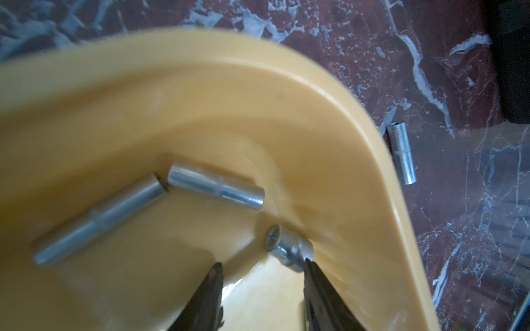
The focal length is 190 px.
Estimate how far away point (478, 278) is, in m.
0.224
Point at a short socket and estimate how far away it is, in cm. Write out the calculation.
Pixel: (291, 247)
Edge pixels: (279, 260), (298, 234)
Apparent size = sqrt((298 - 279)^2 + (260 - 234)^2) = 32 px
True size: about 1.6 cm
Distance from the camera = focal length * true size / apparent size = 190 * 1.6 / 32 = 9.5 cm
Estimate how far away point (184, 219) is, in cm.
9.1
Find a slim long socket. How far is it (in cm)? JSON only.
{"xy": [97, 218], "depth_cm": 7.1}
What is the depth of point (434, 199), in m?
0.180
